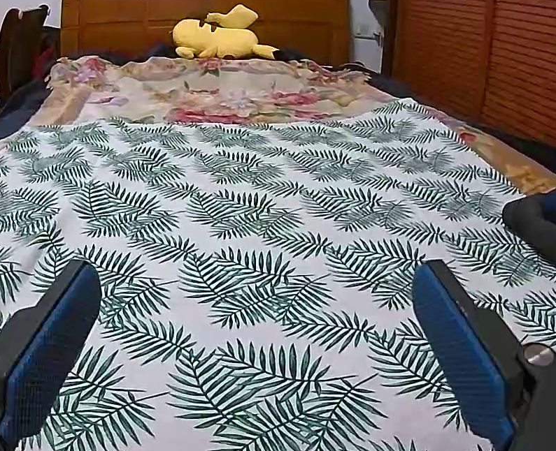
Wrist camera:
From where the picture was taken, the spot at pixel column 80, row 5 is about 1.567 m away.
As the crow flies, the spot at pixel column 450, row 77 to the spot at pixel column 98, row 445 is 1.415 m.
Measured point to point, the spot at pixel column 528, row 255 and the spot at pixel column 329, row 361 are 0.372 m apart.
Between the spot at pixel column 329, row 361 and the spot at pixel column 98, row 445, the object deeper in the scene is the spot at pixel column 329, row 361.
